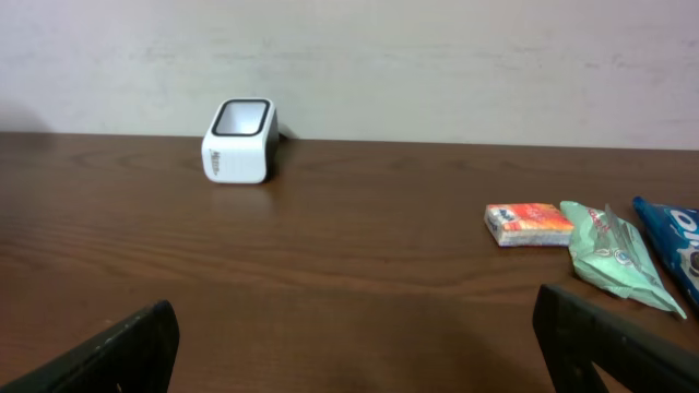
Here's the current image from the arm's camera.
[INFO] tool tip to the Oreo pack along axis: 234 mm
[INFO] the mint-green packet ahead of fingertips along the gripper's axis: 183 mm
[INFO] sideways offset of the mint-green packet from fingertips: right by 231 mm
[INFO] lateral correction for the Oreo pack: right by 318 mm
